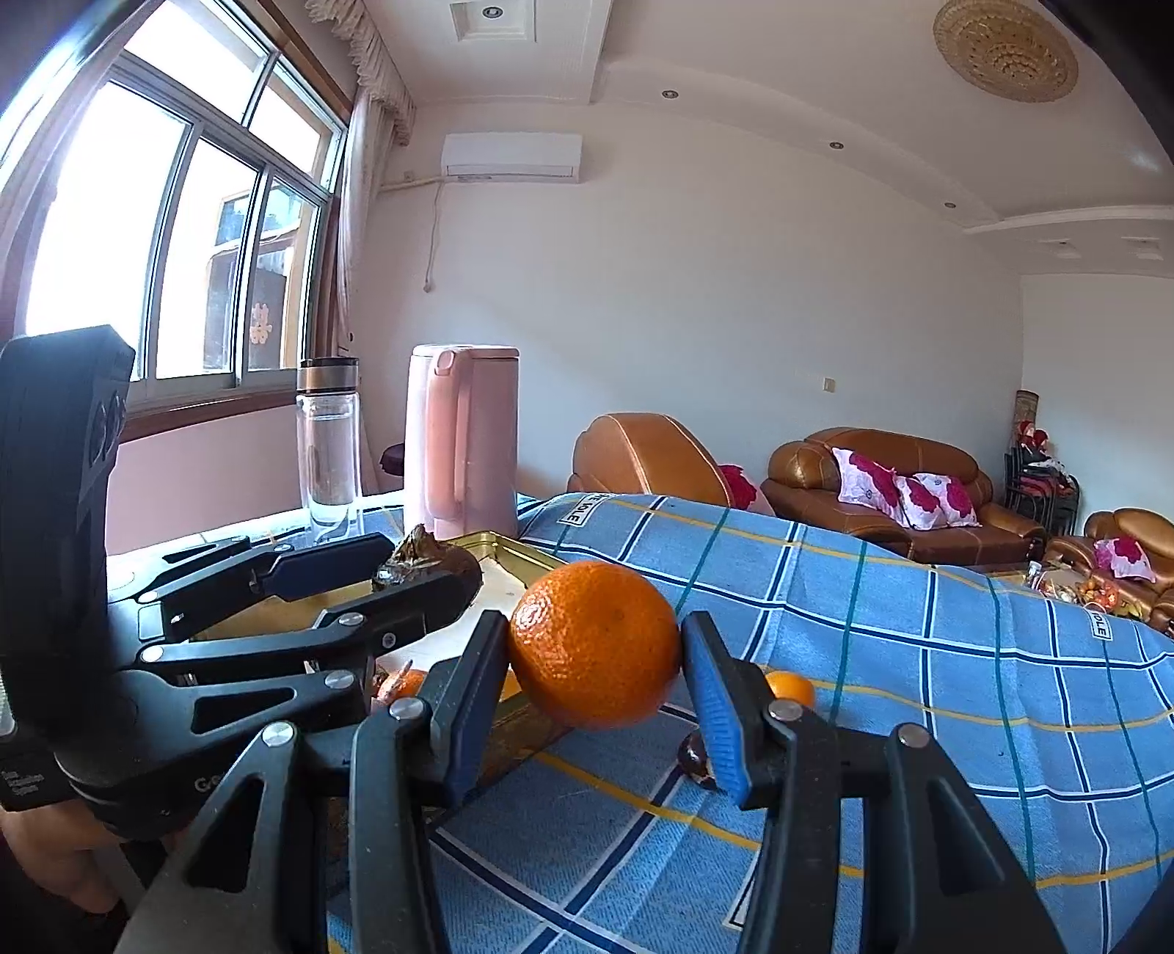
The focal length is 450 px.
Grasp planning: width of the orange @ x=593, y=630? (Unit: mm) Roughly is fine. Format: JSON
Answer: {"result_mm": 42}
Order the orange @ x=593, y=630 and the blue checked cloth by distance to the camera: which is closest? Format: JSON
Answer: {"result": "orange"}
